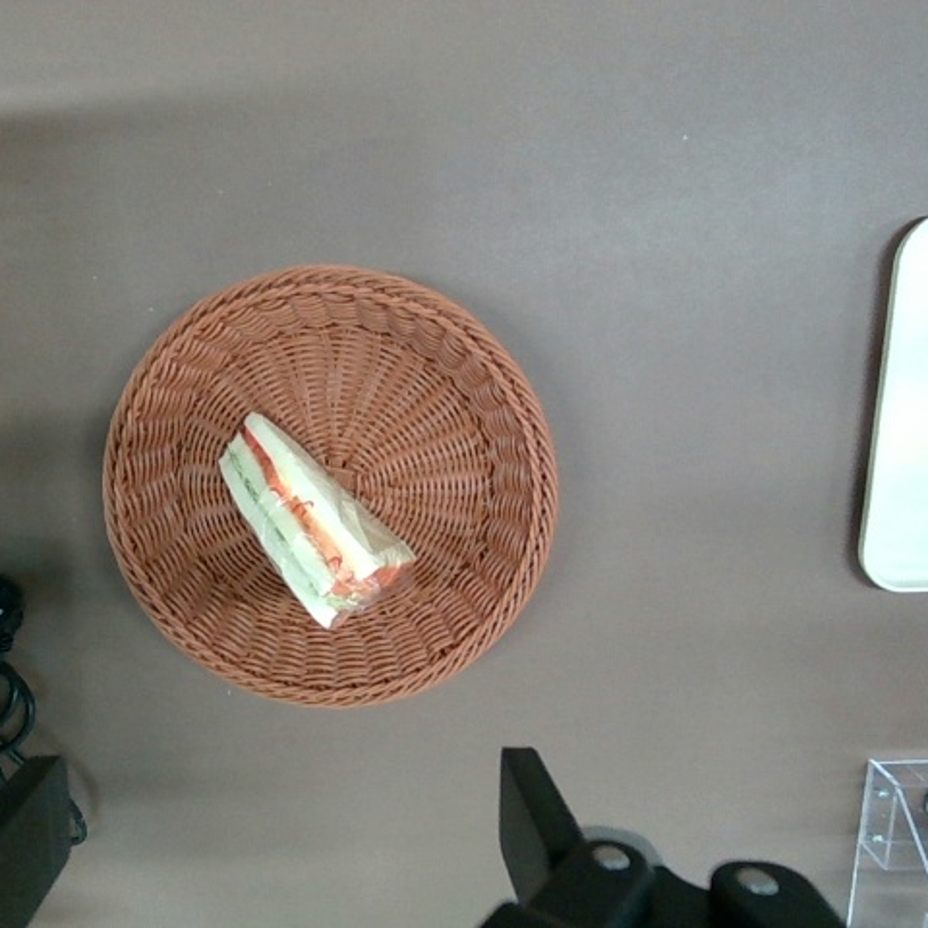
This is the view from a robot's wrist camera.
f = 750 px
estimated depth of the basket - 51.8 cm
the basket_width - 29.5 cm
